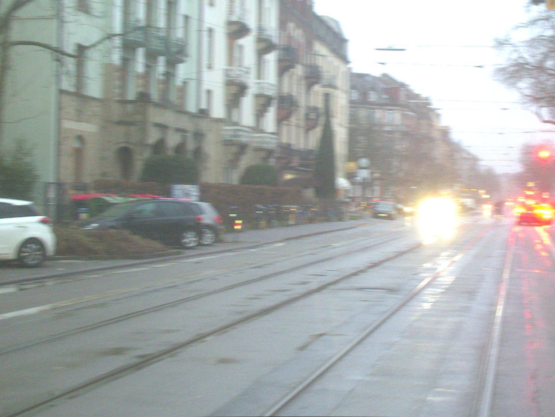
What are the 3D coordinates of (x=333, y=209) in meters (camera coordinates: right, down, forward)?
(3.32, 0.07, 70.85)

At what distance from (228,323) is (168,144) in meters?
42.8

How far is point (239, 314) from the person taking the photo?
15.2 metres

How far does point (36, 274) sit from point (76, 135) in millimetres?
25546

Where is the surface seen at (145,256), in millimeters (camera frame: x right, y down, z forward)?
(-3162, 1145, 28609)

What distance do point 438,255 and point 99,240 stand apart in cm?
947

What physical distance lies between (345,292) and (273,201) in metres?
35.0

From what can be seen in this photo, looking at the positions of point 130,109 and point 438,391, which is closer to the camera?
point 438,391

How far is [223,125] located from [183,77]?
1003 centimetres

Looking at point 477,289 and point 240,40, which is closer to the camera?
point 477,289

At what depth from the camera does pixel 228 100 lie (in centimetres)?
6890

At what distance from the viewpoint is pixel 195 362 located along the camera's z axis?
10.8m

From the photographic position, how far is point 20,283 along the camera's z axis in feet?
66.9

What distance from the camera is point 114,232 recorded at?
29.0 metres

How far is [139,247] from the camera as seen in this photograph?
28764 mm

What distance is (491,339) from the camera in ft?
43.7

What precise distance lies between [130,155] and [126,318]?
123 feet

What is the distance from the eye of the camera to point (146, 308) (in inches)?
635

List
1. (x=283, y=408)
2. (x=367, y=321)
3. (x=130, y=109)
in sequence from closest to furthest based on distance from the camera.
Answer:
(x=283, y=408), (x=367, y=321), (x=130, y=109)

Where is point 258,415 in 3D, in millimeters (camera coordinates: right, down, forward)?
(-135, 1428, 8276)

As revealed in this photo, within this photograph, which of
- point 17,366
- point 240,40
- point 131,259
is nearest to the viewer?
point 17,366

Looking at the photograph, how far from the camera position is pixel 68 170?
149 feet

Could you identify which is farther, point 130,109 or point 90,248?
point 130,109
